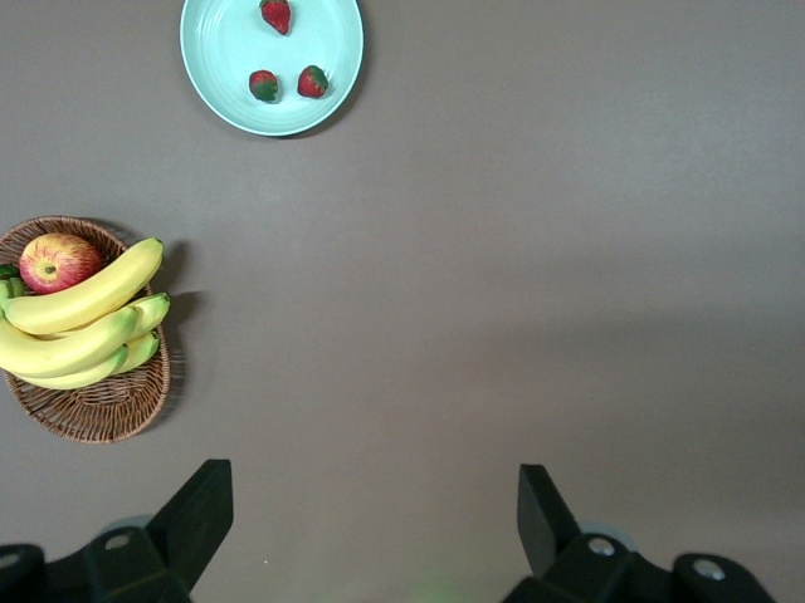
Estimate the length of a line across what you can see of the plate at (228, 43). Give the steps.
Actual size ~ 18.9 cm
Edges: (186, 67), (359, 67)
Size in pixels = 359 - 186 = 173 px
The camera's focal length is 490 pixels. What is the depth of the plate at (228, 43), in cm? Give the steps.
Distance from the camera = focal length * actual size / size in pixels = 490 * 18.9 / 173 = 53.5 cm
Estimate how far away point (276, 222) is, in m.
0.58
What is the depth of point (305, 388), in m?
0.62
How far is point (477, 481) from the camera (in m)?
0.64
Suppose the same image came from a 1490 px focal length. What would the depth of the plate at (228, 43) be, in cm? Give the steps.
Distance from the camera = focal length * actual size / size in pixels = 1490 * 18.9 / 173 = 162.8 cm
